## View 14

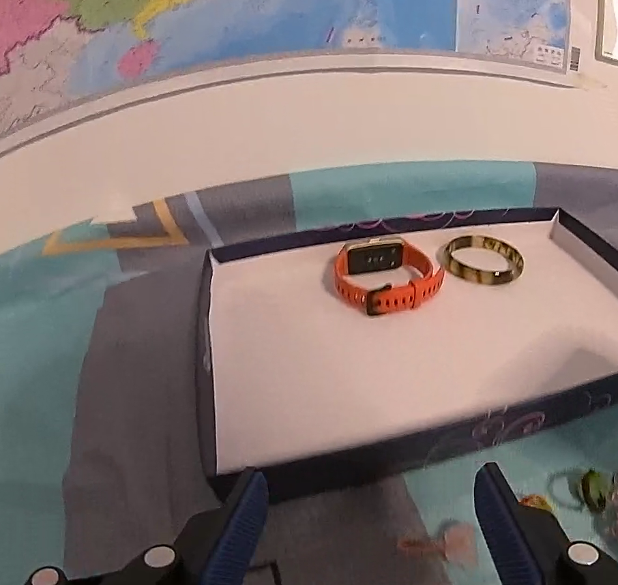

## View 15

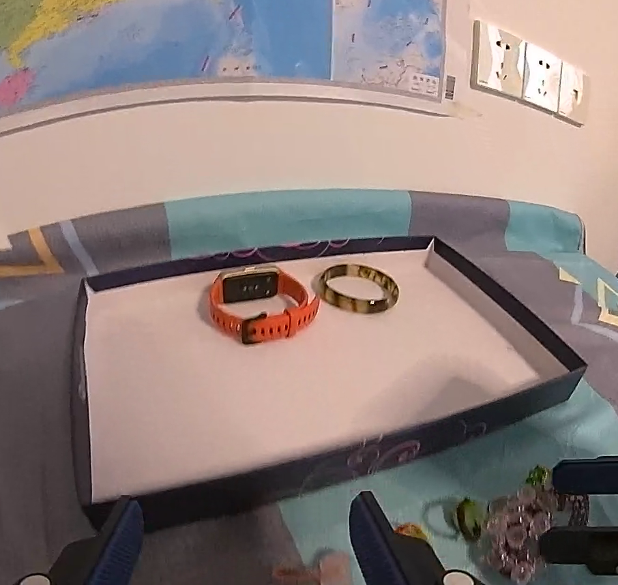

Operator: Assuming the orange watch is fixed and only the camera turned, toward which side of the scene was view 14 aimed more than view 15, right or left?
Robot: left
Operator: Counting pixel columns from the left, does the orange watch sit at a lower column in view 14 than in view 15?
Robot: no
